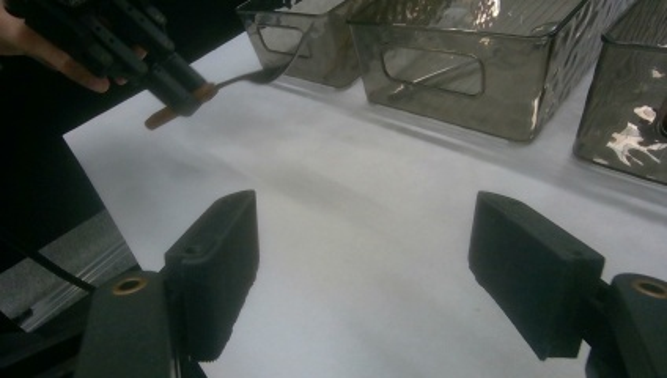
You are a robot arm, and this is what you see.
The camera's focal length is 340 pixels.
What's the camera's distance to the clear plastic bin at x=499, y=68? 20.6 cm
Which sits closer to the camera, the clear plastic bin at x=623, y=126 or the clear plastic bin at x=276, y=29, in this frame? the clear plastic bin at x=623, y=126
